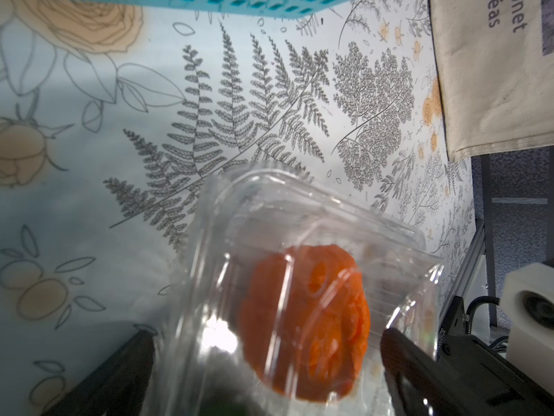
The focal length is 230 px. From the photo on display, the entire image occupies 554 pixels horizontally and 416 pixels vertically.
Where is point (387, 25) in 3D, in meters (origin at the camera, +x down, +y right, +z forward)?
(-0.153, 0.099, 0.215)

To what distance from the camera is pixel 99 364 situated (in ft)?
0.272

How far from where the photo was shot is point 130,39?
0.280 ft

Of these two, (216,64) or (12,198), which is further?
(216,64)

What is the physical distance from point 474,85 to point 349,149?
238mm

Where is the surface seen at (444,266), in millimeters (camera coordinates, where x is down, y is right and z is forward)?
(78, 238, 350)

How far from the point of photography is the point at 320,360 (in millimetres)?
97

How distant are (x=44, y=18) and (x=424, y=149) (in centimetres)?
32.6

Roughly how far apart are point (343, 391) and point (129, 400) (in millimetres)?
84

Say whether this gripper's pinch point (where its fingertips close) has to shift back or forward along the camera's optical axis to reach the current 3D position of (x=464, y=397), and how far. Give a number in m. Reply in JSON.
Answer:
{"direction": "back", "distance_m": 0.032}

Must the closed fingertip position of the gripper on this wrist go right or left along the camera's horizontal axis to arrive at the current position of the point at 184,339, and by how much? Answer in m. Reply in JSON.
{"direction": "left", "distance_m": 0.035}

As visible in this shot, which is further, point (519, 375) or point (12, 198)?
point (519, 375)

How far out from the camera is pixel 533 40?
0.255 metres

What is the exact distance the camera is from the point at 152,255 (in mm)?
94

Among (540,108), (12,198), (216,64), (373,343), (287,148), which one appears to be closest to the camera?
(12,198)

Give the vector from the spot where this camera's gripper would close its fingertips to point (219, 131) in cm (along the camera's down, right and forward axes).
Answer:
(-8.4, -2.3, 1.6)

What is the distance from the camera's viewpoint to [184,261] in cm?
10.2

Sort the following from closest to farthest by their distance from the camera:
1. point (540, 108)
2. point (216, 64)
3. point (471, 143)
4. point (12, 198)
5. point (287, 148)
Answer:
point (12, 198), point (216, 64), point (287, 148), point (540, 108), point (471, 143)

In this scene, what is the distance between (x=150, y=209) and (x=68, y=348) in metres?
0.052

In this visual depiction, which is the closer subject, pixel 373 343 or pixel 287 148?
pixel 373 343

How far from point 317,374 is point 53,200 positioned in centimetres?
11.4

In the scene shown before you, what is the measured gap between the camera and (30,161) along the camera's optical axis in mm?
69

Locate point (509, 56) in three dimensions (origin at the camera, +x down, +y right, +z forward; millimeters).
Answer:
(-156, 255, 270)

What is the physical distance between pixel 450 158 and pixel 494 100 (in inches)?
3.03

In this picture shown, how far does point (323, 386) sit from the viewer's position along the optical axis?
98mm

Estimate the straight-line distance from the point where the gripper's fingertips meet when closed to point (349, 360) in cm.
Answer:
4.0

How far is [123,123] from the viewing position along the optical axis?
8.5cm
